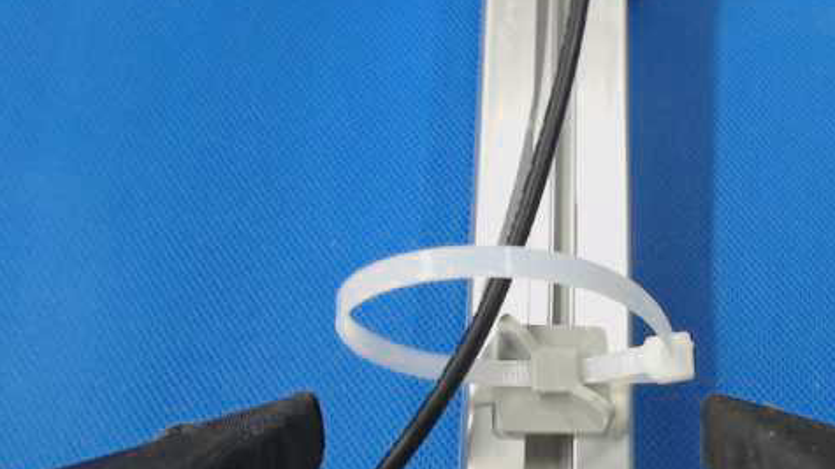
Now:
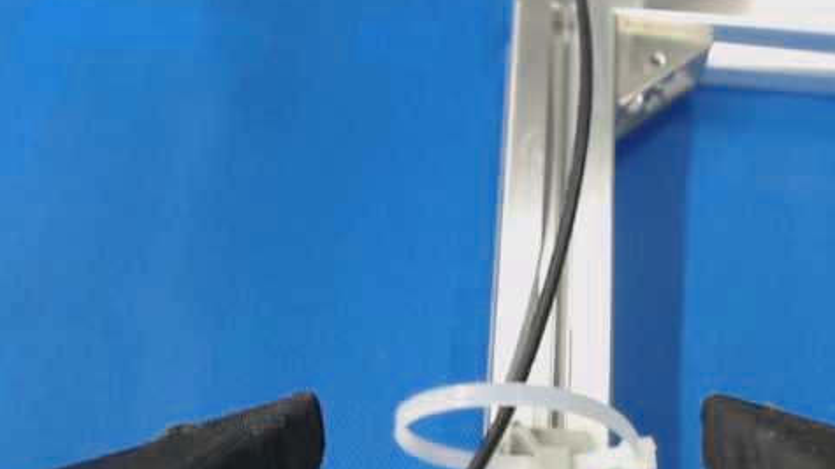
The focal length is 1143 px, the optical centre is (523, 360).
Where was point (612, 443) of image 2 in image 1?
[635, 338]
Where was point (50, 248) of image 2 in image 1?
out of view
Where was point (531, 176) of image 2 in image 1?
[520, 11]
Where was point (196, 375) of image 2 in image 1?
[99, 269]
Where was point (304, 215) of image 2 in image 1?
[238, 71]
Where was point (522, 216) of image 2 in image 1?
[512, 57]
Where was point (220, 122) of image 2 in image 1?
out of view
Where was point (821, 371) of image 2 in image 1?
out of view
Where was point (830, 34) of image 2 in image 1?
out of view
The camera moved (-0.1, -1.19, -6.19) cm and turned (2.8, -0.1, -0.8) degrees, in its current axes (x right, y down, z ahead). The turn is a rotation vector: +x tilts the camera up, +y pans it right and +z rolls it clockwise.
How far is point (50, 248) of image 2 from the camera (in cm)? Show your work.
Match in image 1: out of view, so can't triangulate
Depth by eye ≈ 30.4 cm
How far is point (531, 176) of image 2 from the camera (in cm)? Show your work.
Match in image 1: (520, 11)
Lens distortion: small
With the camera's turn undone = (520, 11) rotated by (-2.8, 0.1, 0.8) degrees = (526, 71)
Parallax in y = 71 - 176 = -105 px
Pixels from centre = 71 - 360 = -289 px
Depth = (focal length · move down - pixels from centre · move ahead) / parallax = (1143 · (-1.19) - (-289) · (-6.19)) / (-105) = (-1360.17 - 1788.91) / (-105) = -3149.08 / (-105) = 30.0 cm
